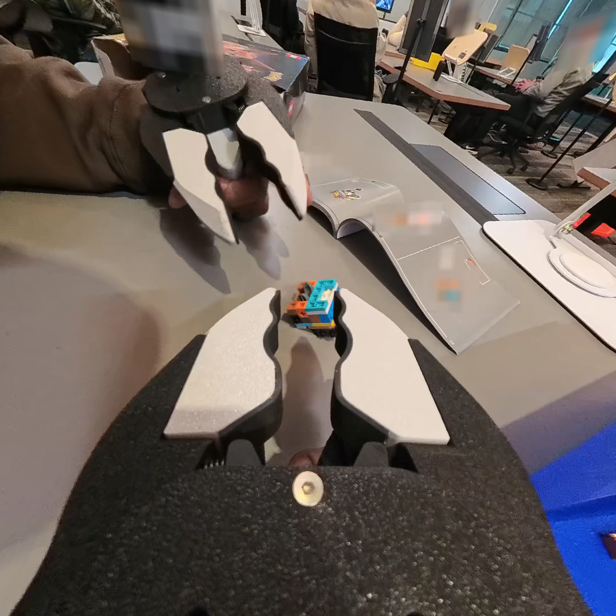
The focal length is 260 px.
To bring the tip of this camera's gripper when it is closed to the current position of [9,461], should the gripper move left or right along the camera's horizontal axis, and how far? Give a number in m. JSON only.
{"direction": "left", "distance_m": 0.148}

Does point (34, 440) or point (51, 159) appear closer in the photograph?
point (34, 440)

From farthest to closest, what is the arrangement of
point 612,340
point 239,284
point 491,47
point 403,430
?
point 491,47, point 612,340, point 239,284, point 403,430

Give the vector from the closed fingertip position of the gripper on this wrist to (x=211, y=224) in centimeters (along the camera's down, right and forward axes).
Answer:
(-4.4, -6.0, 1.7)

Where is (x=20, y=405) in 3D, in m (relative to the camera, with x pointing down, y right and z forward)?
(0.054, -0.160, 0.144)

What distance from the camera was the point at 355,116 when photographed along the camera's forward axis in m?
0.59

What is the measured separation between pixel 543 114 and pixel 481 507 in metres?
4.19

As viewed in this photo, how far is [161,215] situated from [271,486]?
288 mm

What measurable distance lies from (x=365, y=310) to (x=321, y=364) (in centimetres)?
9.3

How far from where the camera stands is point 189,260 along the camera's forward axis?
23.4 cm

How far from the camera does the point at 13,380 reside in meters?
0.15

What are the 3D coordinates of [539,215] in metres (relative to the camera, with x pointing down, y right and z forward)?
(-0.156, 0.389, 0.434)

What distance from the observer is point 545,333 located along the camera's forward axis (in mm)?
256

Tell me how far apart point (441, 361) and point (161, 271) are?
0.25 m

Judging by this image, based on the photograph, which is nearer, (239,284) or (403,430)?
(403,430)

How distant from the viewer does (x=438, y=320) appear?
9.14 inches

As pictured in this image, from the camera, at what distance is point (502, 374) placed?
8.52 inches

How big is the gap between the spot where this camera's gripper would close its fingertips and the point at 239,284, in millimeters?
102

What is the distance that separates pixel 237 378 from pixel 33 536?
135mm

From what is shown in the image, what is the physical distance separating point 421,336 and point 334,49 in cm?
217.4

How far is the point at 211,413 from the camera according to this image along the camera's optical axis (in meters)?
0.07

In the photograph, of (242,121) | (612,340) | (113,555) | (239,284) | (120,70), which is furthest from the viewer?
(120,70)

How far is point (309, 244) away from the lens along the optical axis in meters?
0.28

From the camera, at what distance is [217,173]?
22.1cm

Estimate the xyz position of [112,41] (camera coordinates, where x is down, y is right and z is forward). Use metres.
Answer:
(-0.352, -0.257, 0.341)

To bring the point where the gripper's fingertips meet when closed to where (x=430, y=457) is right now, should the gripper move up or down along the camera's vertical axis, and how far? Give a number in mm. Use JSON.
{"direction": "down", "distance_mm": 43}

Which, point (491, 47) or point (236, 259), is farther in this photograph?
point (491, 47)
